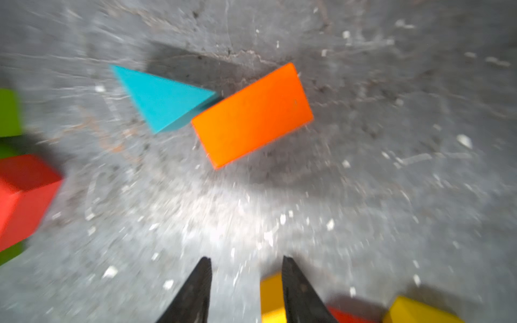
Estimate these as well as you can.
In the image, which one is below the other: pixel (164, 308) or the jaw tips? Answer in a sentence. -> Pixel (164, 308) appears below the jaw tips in the image.
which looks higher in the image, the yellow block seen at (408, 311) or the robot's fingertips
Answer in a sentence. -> The robot's fingertips are higher in the image.
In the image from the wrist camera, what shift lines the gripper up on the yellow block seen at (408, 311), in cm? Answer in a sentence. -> Lining up the fingers on the yellow block seen at (408, 311) means moving them 12 cm right and 7 cm down.
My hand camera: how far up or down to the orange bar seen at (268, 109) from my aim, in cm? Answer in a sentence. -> For the arm to point straight at the orange bar seen at (268, 109), its up/down shift in the gripper's own frame is 7 cm up.
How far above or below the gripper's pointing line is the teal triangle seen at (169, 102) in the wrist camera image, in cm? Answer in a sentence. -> The vertical component of the teal triangle seen at (169, 102)'s offset from the gripper axis, in the wrist image, is 7 cm up.
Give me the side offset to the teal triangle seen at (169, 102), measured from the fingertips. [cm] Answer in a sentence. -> The left-right offset of the teal triangle seen at (169, 102) with respect to the end effector is 4 cm left.
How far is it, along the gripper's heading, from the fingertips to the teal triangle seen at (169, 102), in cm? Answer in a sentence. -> Measured along the approach axis, the fingertips are short of the teal triangle seen at (169, 102) by 3 cm.
